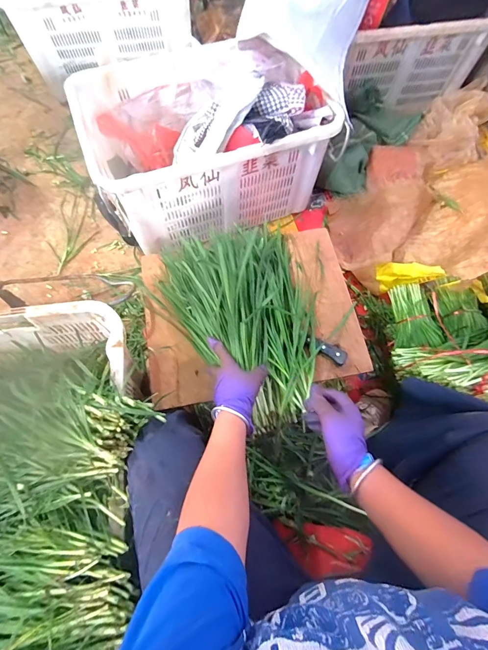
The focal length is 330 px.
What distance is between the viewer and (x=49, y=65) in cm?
127.8

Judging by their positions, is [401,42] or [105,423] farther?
[401,42]

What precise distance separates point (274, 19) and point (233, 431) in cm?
112.2

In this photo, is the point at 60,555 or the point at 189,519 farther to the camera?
the point at 60,555

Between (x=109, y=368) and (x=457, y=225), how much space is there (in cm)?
109.7

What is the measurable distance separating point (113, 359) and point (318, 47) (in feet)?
3.55

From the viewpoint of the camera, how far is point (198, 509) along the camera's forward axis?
398 millimetres

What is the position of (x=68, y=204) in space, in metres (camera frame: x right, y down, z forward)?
(-0.637, -0.439, 1.203)

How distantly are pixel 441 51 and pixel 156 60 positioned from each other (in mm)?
1020

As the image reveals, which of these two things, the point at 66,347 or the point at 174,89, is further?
the point at 174,89

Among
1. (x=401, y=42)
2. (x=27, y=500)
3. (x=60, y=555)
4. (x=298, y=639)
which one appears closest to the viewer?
(x=298, y=639)

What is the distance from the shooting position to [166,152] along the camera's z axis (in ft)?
3.59

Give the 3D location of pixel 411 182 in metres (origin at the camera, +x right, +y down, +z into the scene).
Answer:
(0.551, -0.470, 1.088)

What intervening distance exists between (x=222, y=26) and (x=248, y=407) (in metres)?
1.79

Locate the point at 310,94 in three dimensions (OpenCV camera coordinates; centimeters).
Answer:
(19.2, -66.3, 95.1)

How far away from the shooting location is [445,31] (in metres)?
1.13

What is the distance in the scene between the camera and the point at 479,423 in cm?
50.0

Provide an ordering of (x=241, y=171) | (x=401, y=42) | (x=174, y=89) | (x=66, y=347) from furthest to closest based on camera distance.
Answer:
(x=401, y=42)
(x=174, y=89)
(x=241, y=171)
(x=66, y=347)

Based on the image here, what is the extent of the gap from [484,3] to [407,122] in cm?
44.7

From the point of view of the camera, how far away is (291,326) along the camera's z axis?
670 mm

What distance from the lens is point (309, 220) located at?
46.49 inches

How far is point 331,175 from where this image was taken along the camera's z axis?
116.0 cm

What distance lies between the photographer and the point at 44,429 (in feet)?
1.67
